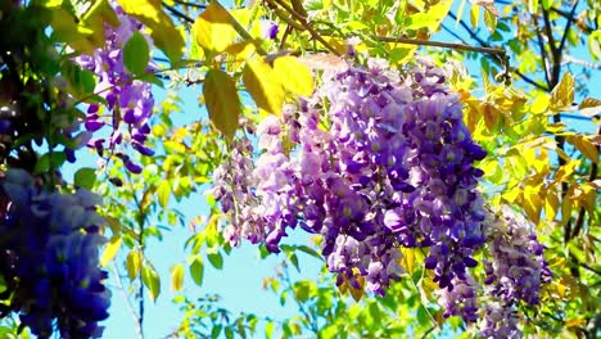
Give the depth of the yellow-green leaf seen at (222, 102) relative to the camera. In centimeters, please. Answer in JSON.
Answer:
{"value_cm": 115.7}
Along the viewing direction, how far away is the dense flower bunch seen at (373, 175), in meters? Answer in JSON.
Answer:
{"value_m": 1.343}
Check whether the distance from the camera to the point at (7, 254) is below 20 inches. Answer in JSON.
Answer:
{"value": false}
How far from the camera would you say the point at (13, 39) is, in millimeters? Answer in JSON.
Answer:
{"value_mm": 1054}
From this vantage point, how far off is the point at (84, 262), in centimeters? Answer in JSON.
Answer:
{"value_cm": 100.8}
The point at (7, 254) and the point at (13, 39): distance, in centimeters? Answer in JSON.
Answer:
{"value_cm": 15.7}
